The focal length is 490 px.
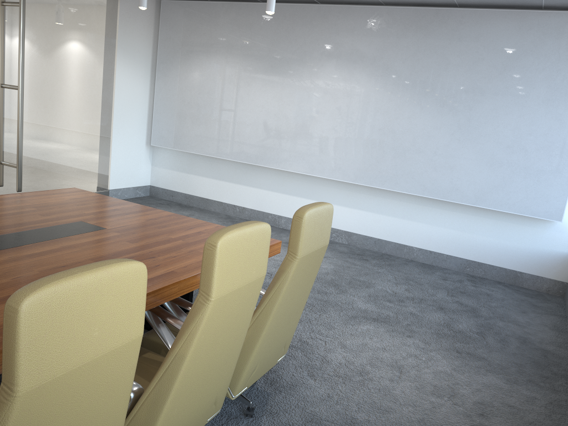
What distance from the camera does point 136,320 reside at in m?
1.51

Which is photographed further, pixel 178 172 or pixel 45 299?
pixel 178 172

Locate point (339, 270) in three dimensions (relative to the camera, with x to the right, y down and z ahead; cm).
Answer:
(71, 74, 624)

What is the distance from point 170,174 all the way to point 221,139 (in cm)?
144

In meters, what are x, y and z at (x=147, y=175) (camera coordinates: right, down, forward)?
(-2.54, -0.70, 9.16)

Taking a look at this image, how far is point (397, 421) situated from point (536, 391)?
1.37m

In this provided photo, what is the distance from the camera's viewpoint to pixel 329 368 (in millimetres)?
3795

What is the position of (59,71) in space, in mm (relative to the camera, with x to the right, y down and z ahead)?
(-3228, -2031, 7077)

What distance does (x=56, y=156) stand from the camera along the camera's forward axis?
24.0 ft

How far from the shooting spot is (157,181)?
9174 millimetres

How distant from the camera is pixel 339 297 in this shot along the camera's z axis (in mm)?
5318

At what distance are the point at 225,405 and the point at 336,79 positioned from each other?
522 centimetres

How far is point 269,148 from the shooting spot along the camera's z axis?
7.78m

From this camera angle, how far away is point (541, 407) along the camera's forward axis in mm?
3627

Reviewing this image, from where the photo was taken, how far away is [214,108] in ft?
26.7

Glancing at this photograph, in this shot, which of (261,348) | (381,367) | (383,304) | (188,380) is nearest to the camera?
(188,380)

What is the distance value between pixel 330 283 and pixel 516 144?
9.68 feet

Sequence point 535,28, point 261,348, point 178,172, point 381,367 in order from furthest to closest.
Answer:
point 178,172 > point 535,28 > point 381,367 > point 261,348

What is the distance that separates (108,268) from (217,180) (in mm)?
7258

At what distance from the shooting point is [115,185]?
27.8 ft

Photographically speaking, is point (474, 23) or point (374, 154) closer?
point (474, 23)

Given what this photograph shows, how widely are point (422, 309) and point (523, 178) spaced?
91.8 inches

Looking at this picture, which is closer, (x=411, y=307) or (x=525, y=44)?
(x=411, y=307)
